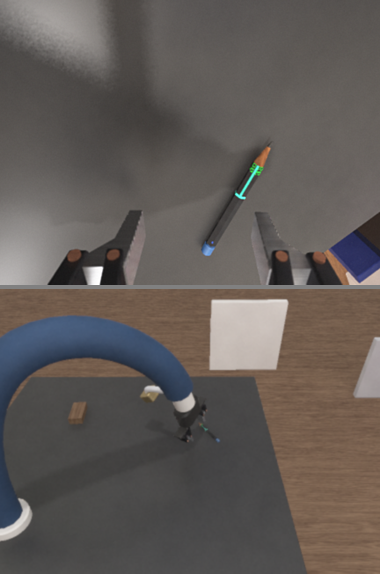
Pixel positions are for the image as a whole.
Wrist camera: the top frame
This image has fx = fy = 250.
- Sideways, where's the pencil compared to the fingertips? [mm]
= right: 24
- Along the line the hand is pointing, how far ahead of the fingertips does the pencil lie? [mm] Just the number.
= 32
